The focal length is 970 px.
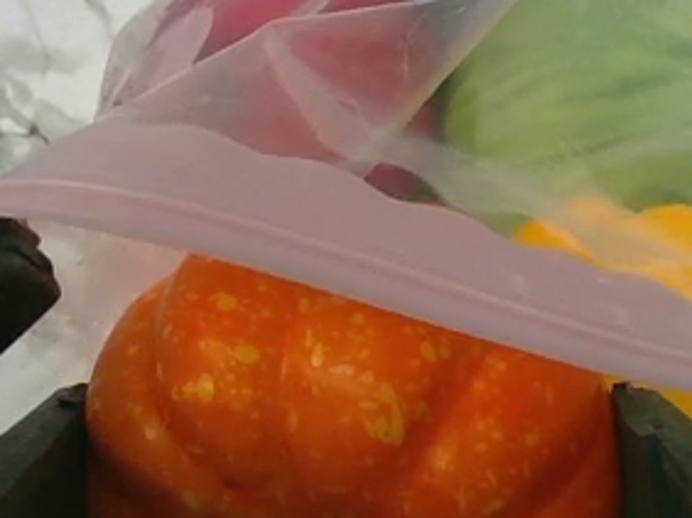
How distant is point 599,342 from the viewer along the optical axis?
10.6 centimetres

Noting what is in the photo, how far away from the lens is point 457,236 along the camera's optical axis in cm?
10.7

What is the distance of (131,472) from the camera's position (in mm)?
123

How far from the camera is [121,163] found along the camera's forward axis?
4.05 inches

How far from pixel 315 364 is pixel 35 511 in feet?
0.12

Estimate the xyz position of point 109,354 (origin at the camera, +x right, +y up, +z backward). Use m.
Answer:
(-0.031, -0.013, -0.129)

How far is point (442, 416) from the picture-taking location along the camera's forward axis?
4.48 inches

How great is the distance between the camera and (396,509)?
0.375ft

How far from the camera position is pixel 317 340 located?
4.45 inches

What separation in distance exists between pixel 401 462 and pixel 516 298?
0.03 meters

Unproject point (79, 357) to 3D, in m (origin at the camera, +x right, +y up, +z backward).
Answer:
(-0.113, -0.042, -0.418)

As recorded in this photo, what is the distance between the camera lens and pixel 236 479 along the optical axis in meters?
0.12

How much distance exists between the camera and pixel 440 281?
0.333 ft

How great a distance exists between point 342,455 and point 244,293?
23mm

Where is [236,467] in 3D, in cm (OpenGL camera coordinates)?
(-1.3, -2.5, -11.6)
